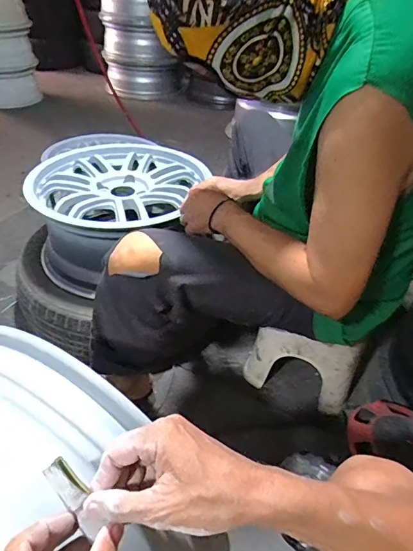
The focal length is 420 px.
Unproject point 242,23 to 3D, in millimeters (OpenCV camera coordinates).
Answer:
(45, -313, 520)

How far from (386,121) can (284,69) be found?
7.04 inches

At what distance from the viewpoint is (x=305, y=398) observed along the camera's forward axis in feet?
3.064

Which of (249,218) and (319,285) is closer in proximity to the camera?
(319,285)

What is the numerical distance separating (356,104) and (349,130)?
0.027 meters

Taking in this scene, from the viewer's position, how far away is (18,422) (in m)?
0.408

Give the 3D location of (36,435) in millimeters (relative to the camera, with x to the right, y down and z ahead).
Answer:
(-164, 154, 404)

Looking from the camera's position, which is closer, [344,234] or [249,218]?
[344,234]

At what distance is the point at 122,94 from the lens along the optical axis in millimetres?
2265

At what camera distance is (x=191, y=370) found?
3.210 ft

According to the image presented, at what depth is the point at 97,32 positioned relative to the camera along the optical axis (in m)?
2.411

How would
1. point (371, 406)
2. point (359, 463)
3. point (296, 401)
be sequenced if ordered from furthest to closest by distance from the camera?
1. point (296, 401)
2. point (371, 406)
3. point (359, 463)

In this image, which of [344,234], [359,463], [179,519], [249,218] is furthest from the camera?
[249,218]

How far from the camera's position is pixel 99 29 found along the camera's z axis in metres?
2.381

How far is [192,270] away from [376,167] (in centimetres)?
27.5

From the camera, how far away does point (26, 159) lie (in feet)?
5.250

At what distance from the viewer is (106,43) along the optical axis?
2.339 metres

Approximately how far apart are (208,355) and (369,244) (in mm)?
596

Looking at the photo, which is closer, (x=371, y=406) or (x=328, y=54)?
(x=328, y=54)

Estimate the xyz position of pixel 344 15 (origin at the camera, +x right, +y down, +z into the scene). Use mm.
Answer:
(167, -313, 504)

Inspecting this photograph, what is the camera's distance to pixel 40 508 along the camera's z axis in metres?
0.370

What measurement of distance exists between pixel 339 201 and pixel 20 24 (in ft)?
7.466
